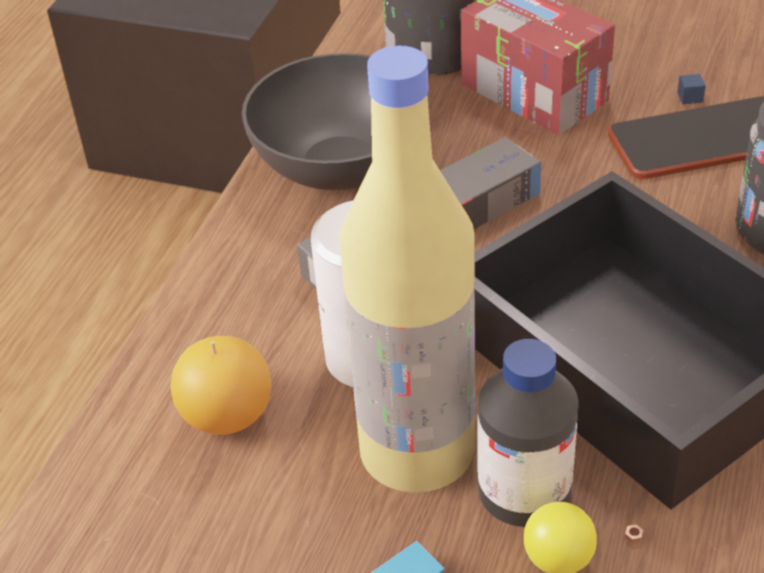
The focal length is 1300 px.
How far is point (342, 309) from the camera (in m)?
0.844
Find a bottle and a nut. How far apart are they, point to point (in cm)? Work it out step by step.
Bottle: at (525, 434), depth: about 74.9 cm
Nut: at (636, 530), depth: about 79.9 cm
Gap across the image: about 9.8 cm
Depth gap = 79.9 - 74.9 = 5.0 cm
Straight-line distance = sqrt(gap across the image^2 + depth gap^2) = sqrt(9.8^2 + 5.0^2) = 11.0 cm
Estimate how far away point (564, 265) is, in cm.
97.4
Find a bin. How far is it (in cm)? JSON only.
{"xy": [635, 329], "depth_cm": 92.2}
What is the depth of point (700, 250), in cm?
91.3
